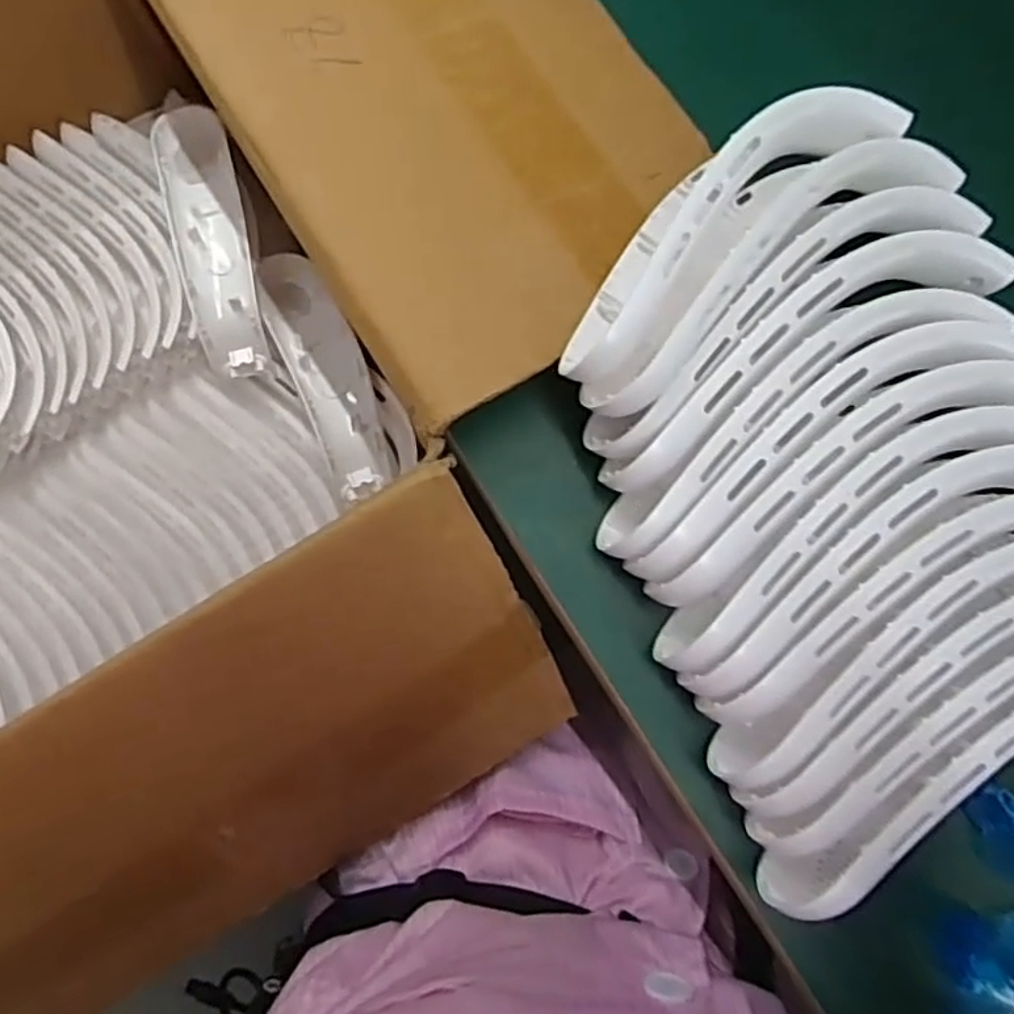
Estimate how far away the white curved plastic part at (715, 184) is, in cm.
35.4
